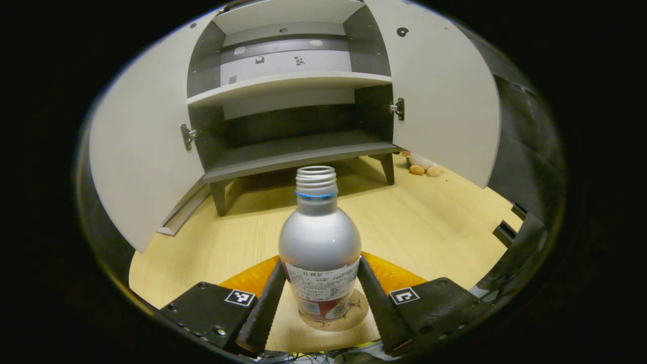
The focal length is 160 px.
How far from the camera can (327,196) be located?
3.89 inches

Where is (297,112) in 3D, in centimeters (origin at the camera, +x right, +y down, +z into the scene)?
(-8.2, -26.8, 47.4)

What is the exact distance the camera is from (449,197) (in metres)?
0.309

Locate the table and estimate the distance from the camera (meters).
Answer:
[429, 227], 0.247 meters

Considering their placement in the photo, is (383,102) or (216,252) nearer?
(216,252)

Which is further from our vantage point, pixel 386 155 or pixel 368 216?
pixel 386 155

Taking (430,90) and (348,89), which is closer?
(430,90)

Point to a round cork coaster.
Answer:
(355, 316)

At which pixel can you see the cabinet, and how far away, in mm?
[293, 151], 329 mm

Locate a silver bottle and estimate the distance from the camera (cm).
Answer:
(319, 237), 9.2 cm

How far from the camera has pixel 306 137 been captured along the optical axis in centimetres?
44.5

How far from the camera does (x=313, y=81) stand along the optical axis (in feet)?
0.901

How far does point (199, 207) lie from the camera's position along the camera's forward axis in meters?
0.372

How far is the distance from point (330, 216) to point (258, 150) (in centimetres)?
33.9

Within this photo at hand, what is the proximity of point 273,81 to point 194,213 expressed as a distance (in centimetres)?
42.9

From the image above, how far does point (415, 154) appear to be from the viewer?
409 millimetres

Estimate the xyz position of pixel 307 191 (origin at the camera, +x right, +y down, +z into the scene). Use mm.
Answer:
(-9, 5, 97)

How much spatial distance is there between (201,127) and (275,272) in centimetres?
35.7

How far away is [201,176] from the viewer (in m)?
0.255

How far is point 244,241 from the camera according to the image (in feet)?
0.870

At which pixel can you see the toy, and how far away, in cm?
[423, 164], 39.7 cm

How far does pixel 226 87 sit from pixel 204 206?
36.5cm
